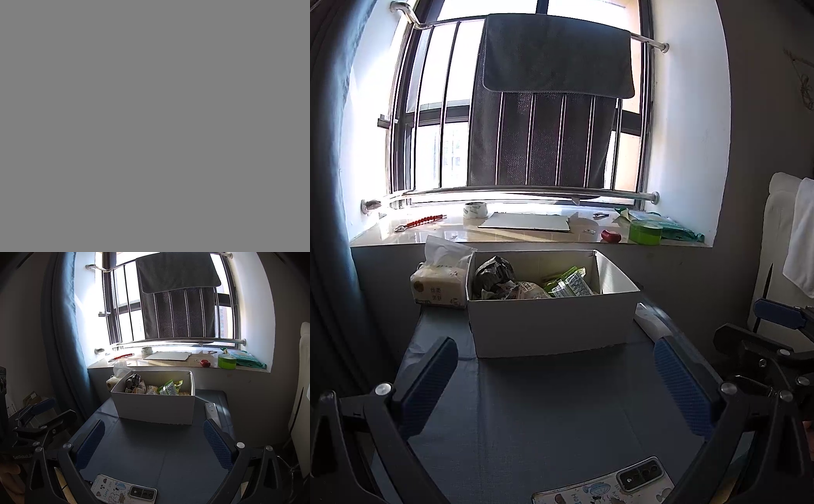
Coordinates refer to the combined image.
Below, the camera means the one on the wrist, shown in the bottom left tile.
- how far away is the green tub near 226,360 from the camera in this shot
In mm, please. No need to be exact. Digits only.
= 463
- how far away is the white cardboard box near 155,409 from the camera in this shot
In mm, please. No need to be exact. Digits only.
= 379
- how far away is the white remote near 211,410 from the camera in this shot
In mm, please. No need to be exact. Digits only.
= 401
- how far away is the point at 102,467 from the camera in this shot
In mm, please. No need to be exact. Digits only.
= 256
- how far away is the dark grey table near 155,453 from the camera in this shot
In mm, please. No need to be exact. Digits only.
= 297
